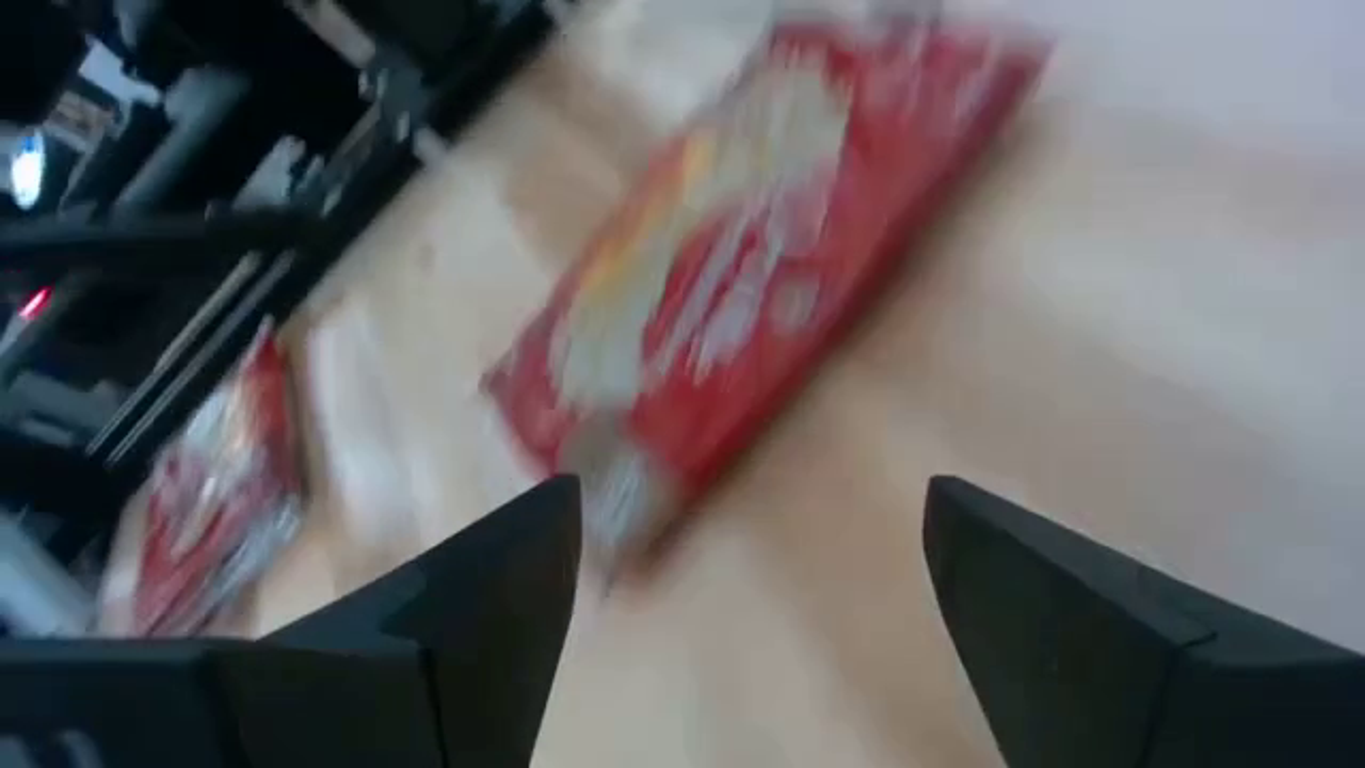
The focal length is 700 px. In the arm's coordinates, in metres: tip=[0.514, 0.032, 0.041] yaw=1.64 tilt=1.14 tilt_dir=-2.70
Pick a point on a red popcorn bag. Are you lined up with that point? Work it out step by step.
Red popcorn bag: pixel (741, 257)
Going straight down, the gripper lands at: (875, 582)
Gap right in the image ≈ -0.011 m
Gap up in the image ≈ 0.080 m
Image right, in the arm's axes = (cos(yaw), sin(yaw)) = (cos(1.64), sin(1.64)) = (-0.069, 0.998)
Image up, in the arm's axes = (-sin(yaw), cos(yaw)) = (-0.998, -0.069)
Move = gap right * image right + gap up * image up = -0.011 * (-0.069, 0.998) + 0.080 * (-0.998, -0.069) = (-0.079, -0.016) m
Target = tip + move = (0.514, 0.032) + (-0.079, -0.016) = (0.435, 0.016) m
Distance to move = sqrt((-0.079)^2 + (-0.016)^2) = 0.081 m
Lined up (within 0.02 m)? 0.081 >= 0.02, so no
